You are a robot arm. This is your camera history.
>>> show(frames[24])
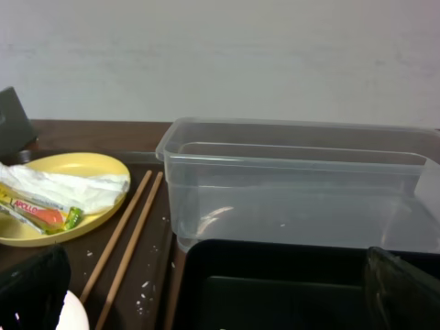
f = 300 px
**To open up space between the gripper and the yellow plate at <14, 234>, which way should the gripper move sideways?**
right

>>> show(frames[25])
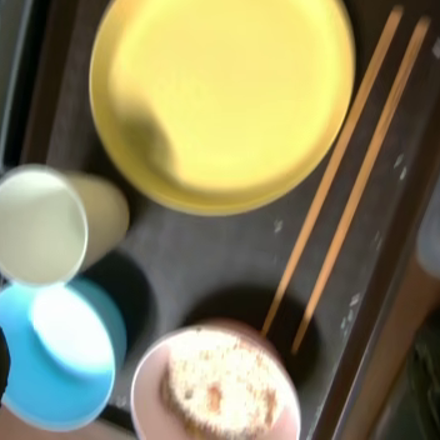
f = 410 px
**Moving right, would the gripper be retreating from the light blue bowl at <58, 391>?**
yes

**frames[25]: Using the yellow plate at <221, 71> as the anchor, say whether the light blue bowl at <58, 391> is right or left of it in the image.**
left

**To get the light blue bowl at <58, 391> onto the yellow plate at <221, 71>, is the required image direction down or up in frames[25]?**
up

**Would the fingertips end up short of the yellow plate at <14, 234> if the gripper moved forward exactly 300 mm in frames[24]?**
no

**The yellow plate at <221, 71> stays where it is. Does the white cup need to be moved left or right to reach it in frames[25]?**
right

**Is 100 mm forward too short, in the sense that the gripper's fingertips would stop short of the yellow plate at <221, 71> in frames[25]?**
yes

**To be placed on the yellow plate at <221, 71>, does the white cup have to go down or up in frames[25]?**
up

